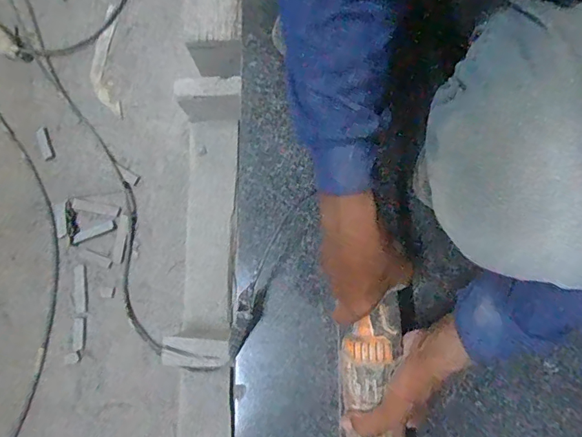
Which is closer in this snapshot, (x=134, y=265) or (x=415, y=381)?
(x=415, y=381)

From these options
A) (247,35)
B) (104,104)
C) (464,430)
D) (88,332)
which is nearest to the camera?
(464,430)

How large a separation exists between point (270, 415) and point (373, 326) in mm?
224

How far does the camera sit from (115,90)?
0.83 m

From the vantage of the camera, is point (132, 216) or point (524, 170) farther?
point (132, 216)

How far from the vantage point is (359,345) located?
0.44m

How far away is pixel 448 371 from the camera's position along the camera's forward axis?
0.40 metres

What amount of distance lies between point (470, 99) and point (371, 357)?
0.942 feet

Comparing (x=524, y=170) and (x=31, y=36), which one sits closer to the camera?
(x=524, y=170)

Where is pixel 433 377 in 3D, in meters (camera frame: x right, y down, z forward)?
(0.134, 0.149, 0.404)

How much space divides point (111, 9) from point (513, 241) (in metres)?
0.90

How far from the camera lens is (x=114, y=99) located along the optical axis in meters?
0.82

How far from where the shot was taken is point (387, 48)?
0.33 meters

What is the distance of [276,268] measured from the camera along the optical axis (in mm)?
596

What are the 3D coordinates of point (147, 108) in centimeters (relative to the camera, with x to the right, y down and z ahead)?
(-27.3, -20.8, 82.0)

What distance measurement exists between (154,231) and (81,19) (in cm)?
45.6

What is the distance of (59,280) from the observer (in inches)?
29.90

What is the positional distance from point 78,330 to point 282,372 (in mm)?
391

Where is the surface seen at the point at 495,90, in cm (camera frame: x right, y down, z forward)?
(10.4, -6.5, 21.8)

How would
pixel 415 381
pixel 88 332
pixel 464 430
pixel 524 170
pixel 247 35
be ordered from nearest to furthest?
pixel 524 170
pixel 415 381
pixel 464 430
pixel 247 35
pixel 88 332

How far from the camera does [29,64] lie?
2.712 feet

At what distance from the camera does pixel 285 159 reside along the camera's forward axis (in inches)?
24.50

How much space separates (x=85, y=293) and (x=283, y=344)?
389 mm
